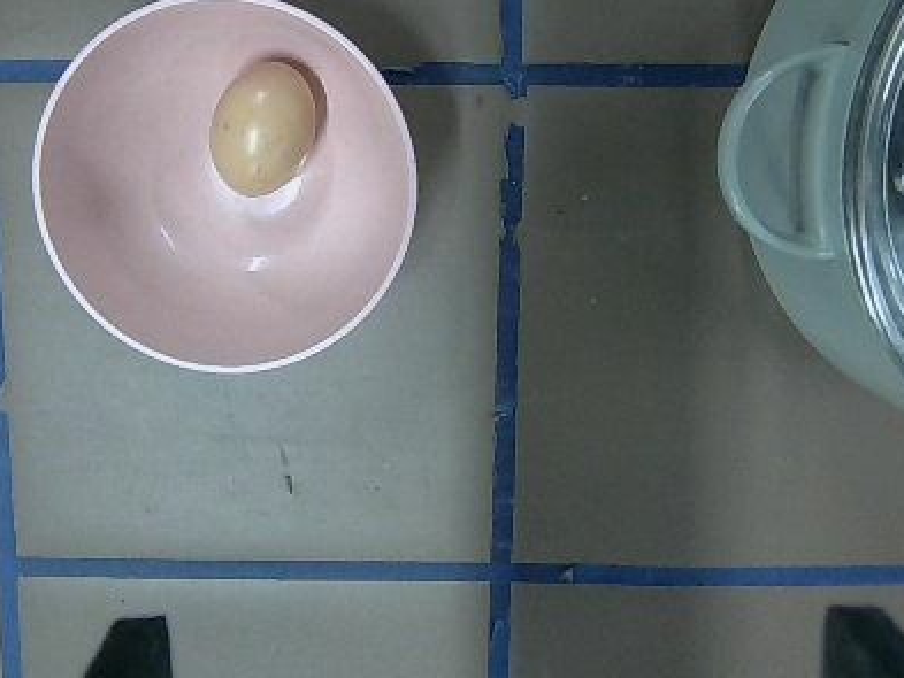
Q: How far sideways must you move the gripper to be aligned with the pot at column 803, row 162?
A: Right 12.1 cm
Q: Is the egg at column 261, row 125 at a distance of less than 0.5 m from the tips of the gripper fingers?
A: Yes
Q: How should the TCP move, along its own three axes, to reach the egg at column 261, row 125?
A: Left 7.3 cm; up 8.3 cm; forward 28.9 cm
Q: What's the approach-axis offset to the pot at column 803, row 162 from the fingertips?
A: 20.5 cm
